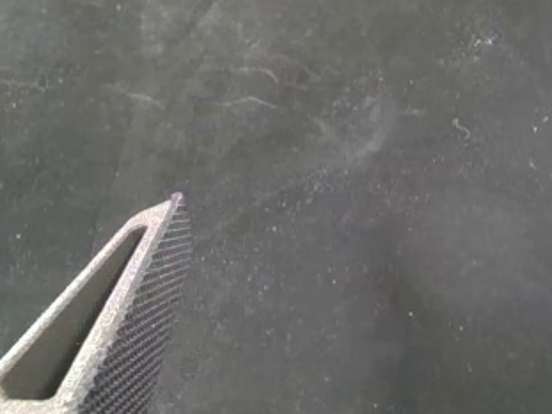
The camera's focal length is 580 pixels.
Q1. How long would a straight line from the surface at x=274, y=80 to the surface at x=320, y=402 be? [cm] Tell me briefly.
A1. Straight line: 14.9 cm.

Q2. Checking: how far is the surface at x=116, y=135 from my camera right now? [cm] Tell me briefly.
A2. The camera is 26.8 cm from the surface at x=116, y=135.

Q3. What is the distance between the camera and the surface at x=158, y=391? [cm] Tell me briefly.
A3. I'd estimate 20.9 cm.

